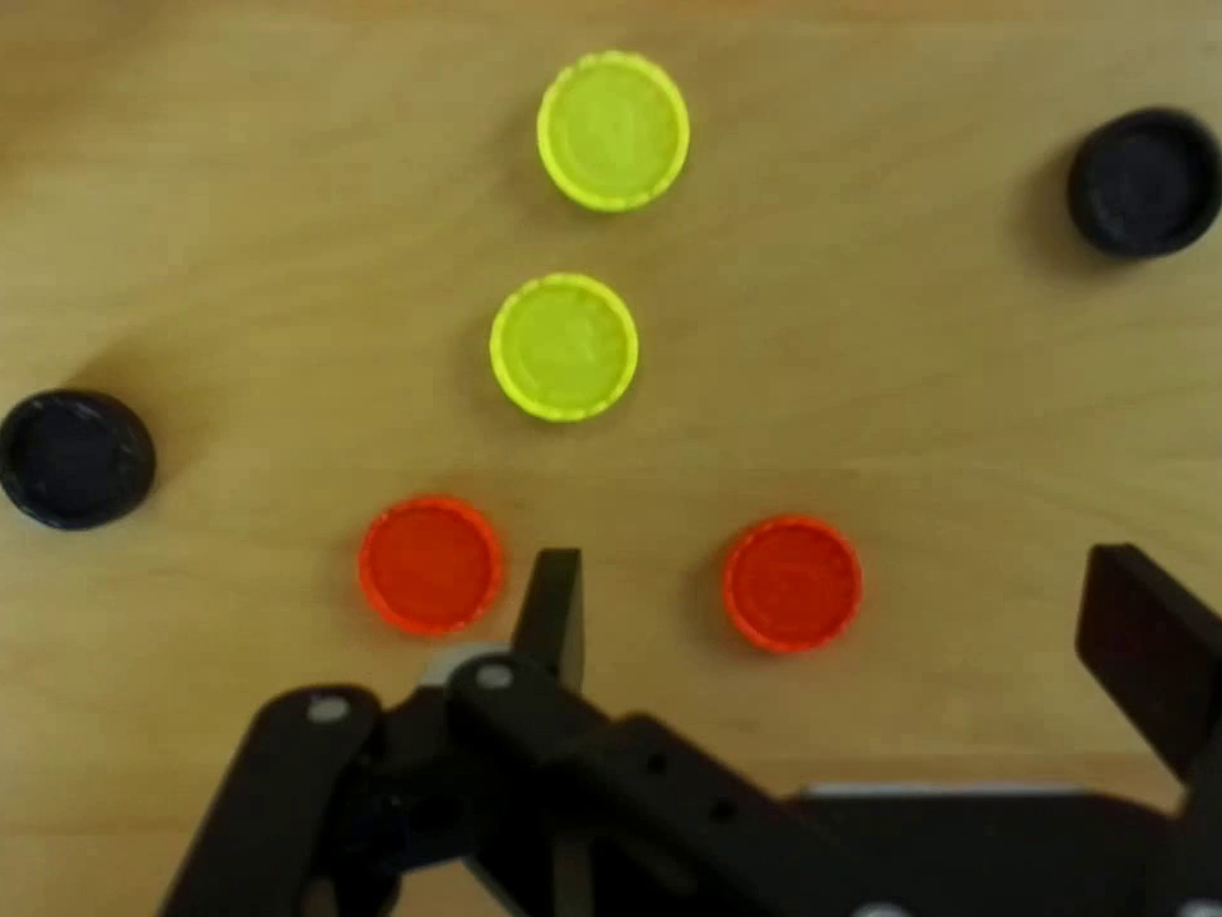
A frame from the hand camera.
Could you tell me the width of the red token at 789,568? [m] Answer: 0.032 metres.
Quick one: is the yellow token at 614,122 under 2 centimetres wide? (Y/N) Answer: N.
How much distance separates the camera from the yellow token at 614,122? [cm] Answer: 20.2 centimetres.
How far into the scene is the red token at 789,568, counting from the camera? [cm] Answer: 21.4 centimetres.
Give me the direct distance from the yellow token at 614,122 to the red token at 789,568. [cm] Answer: 10.6 centimetres.
